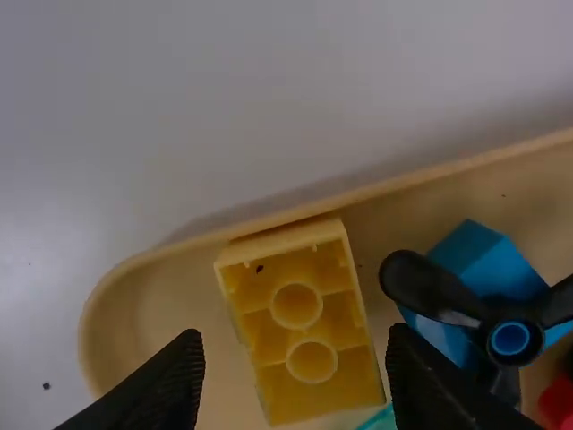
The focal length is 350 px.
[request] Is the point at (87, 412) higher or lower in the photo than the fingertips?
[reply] Lower.
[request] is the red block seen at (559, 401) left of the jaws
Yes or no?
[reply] No.
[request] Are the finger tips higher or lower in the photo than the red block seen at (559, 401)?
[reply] Higher.
